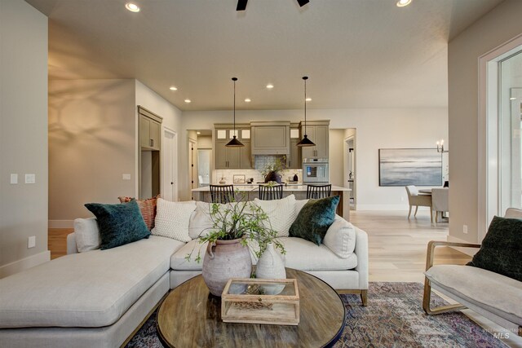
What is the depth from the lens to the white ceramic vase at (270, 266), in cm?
128.0
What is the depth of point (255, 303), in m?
1.103
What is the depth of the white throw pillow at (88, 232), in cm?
203.9
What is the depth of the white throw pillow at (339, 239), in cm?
198.8
